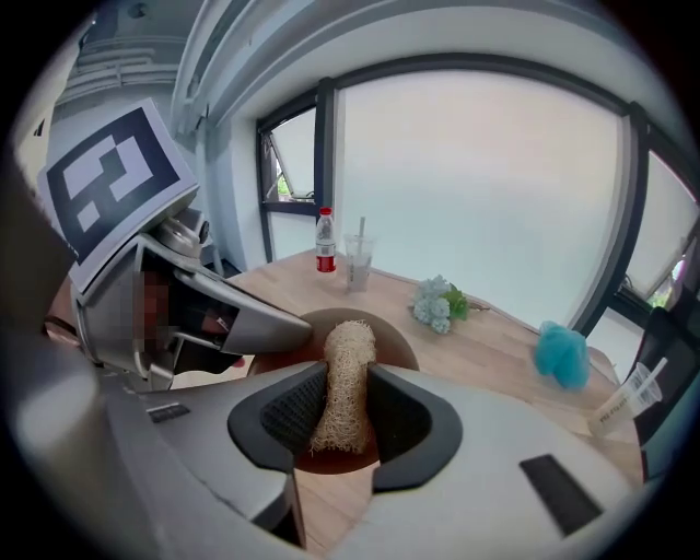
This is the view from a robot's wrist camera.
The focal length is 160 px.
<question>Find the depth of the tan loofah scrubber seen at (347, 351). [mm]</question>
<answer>About 103 millimetres.</answer>
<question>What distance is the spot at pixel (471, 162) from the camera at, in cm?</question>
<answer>About 53.7 centimetres.</answer>
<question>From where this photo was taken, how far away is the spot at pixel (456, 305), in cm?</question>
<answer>About 34.6 centimetres.</answer>
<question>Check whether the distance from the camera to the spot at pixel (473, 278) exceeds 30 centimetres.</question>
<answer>Yes.</answer>
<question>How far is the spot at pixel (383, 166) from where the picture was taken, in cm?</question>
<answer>About 78.1 centimetres.</answer>
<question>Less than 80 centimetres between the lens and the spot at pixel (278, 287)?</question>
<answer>Yes.</answer>
